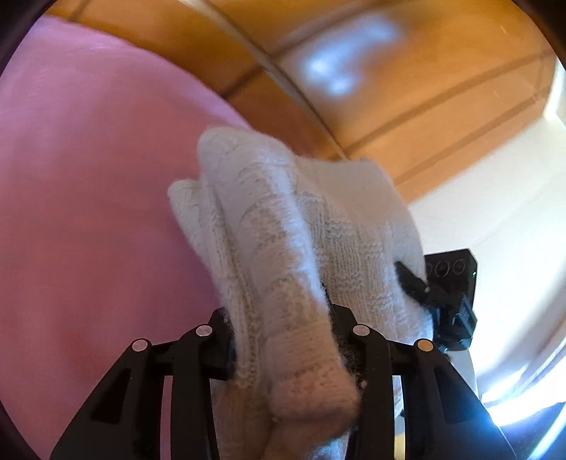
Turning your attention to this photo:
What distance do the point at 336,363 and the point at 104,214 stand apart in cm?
18.8

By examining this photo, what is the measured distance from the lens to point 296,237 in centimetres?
8.9

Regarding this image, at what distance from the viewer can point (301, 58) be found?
346mm

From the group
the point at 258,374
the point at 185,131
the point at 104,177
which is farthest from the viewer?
the point at 185,131

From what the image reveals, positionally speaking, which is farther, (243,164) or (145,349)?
(243,164)

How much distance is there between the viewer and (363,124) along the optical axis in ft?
1.803

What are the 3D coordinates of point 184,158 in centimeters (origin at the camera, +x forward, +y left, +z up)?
(22.5, 11.5, 9.3)

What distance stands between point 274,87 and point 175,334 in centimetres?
49.2

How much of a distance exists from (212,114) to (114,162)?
0.701 ft

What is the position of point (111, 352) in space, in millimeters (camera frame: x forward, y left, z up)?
(96, 114, -77)

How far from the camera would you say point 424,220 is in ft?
4.012

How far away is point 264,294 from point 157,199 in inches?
6.22

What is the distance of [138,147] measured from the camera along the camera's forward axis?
177 mm

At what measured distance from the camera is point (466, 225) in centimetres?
105.4

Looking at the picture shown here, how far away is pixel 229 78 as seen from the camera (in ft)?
1.155

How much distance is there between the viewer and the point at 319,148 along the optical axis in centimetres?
60.5

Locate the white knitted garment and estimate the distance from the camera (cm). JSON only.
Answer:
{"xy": [283, 248], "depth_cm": 8.6}

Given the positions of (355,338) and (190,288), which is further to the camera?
(190,288)

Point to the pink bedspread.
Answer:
(88, 212)

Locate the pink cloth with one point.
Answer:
(88, 195)
